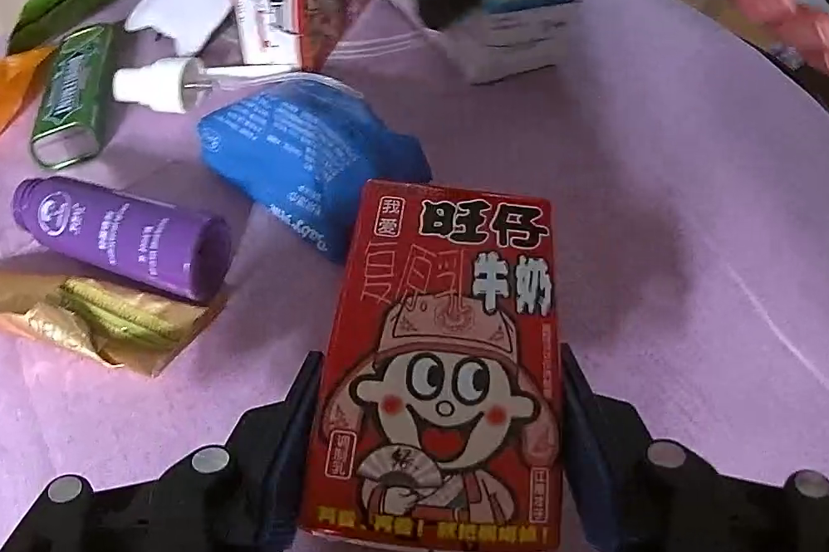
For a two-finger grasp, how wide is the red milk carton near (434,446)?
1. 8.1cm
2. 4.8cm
2. 4.8cm
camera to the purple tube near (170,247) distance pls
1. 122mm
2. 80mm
1. 122mm
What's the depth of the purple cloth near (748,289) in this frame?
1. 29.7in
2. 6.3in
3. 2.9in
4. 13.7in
2. 6.3in
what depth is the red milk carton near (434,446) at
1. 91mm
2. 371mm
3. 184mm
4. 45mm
1. 91mm
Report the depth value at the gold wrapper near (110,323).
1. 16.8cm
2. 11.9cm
2. 11.9cm
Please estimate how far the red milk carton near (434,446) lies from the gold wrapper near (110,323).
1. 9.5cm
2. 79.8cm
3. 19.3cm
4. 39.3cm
1. 9.5cm
